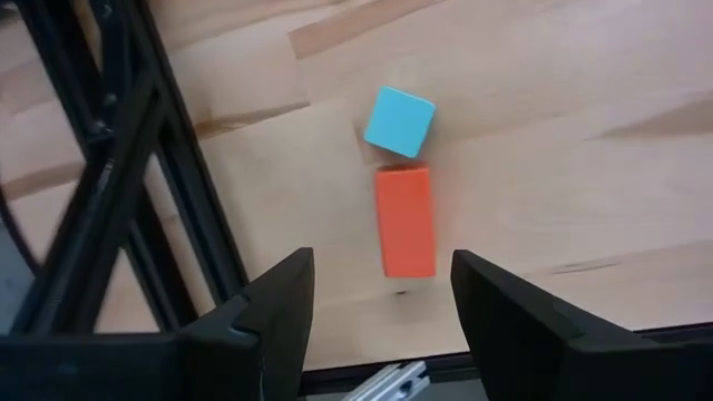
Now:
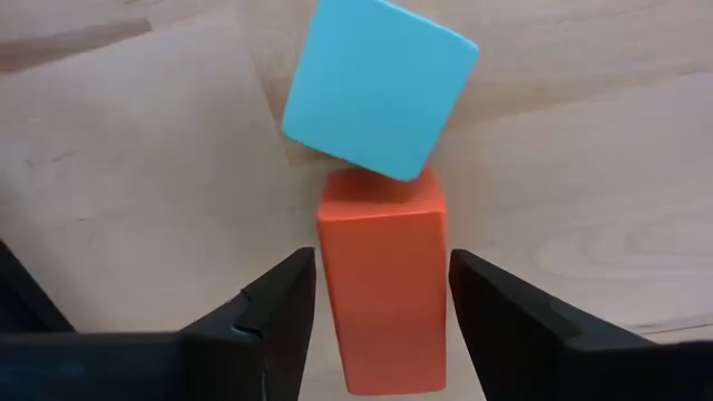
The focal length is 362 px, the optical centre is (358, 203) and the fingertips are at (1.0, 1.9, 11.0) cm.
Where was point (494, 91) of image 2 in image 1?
[459, 127]
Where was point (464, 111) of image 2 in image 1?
[445, 136]
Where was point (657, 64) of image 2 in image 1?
[537, 114]
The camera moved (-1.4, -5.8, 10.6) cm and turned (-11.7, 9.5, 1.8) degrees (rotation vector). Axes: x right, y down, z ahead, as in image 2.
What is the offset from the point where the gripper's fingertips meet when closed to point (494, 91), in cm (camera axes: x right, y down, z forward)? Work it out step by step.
Match in image 1: (459, 127)
Lens distortion: small
Corrected for the turn = (459, 127) rotated by (11.7, -9.5, -1.8) degrees = (397, 47)
Parallax in x = 397 - 494 = -97 px
Pixels from centre = 397 - 358 = 39 px
Depth = (focal length · move right - pixels from centre · move ahead) / parallax = (362 · (-1.4) - 39 · 10.6) / (-97) = (-506.8 - 413.4) / (-97) = -920.2 / (-97) = 9.5 cm
Right of the camera = (x - centre x) · depth / focal length = (494 - 358) · 9.5 / 362 = 3.6 cm
Down from the camera = (y - centre y) · depth / focal length = (91 - 203) · 9.5 / 362 = -2.9 cm
Offset = (right, down, depth) - fingertips = (3.6, -2.9, 9.5) - (1.0, 1.9, 11.0) = (2.6, -4.8, -1.5) cm
Would closing now pinch that exact spot? no
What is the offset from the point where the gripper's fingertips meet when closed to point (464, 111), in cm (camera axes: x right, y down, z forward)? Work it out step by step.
Match in image 1: (445, 136)
Lens distortion: small
Corrected for the turn = (445, 136) rotated by (11.7, -9.5, -1.8) degrees = (383, 56)
Parallax in x = 383 - 464 = -81 px
Pixels from centre = 383 - 358 = 25 px
Depth = (focal length · move right - pixels from centre · move ahead) / parallax = (362 · (-1.4) - 25 · 10.6) / (-81) = (-506.8 - 265) / (-81) = -771.8 / (-81) = 9.5 cm
Right of the camera = (x - centre x) · depth / focal length = (464 - 358) · 9.5 / 362 = 2.8 cm
Down from the camera = (y - centre y) · depth / focal length = (111 - 203) · 9.5 / 362 = -2.4 cm
Offset = (right, down, depth) - fingertips = (2.8, -2.4, 9.5) - (1.0, 1.9, 11.0) = (1.8, -4.3, -1.5) cm
Would closing now pinch that exact spot? no
